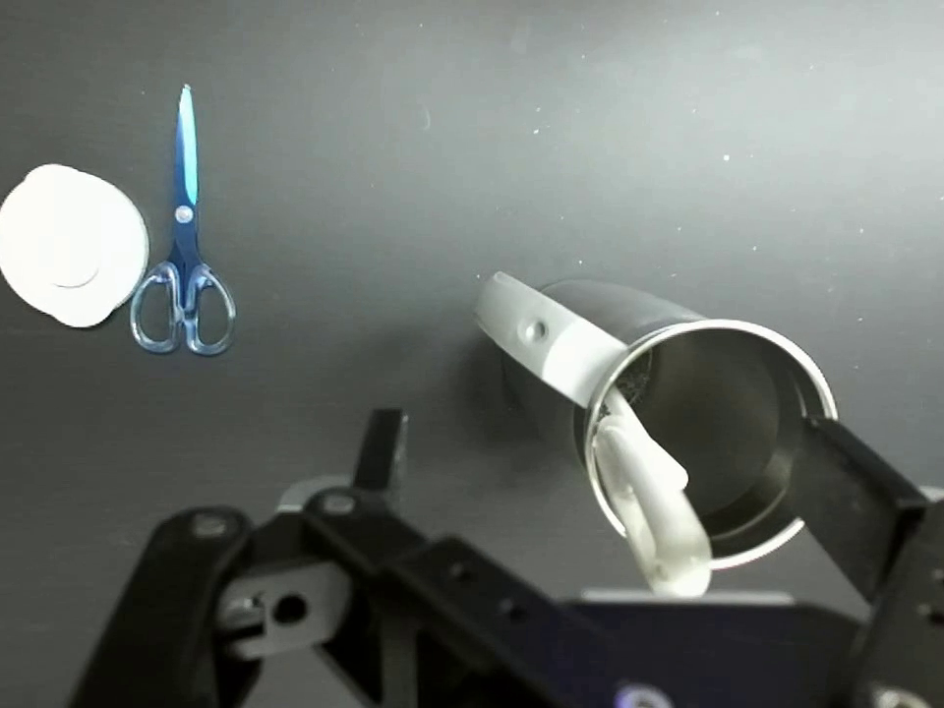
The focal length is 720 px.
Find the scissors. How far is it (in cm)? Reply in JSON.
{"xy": [181, 271], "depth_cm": 44.9}
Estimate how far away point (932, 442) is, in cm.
49.0
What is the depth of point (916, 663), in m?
0.07
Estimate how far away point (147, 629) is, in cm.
8.6
